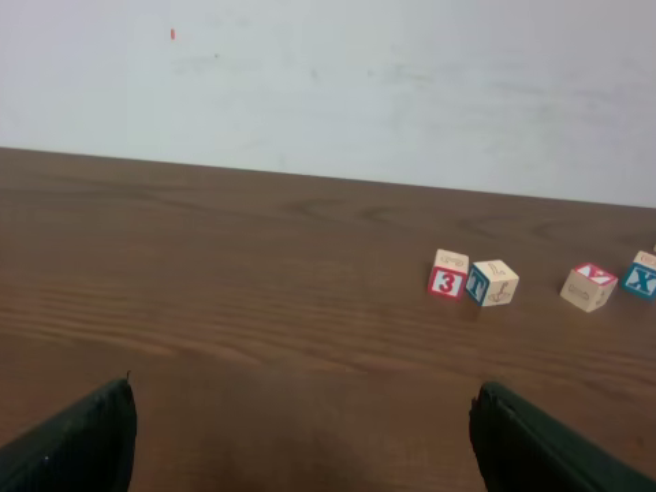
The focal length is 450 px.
Q1. i need the depth for the surface at (66, 315)
A1. around 336 mm

Q2. From this vantage point, how far off is the surface at (116, 178)?
A2. around 550 mm

Q3. Which has the lower depth value, the surface at (647, 103) or the surface at (43, 320)?
A3. the surface at (43, 320)

Q4. Check whether the distance from the camera to the surface at (416, 304) exceeds 1000 mm. Write 1 for yes and 0 for no.
A4. 0

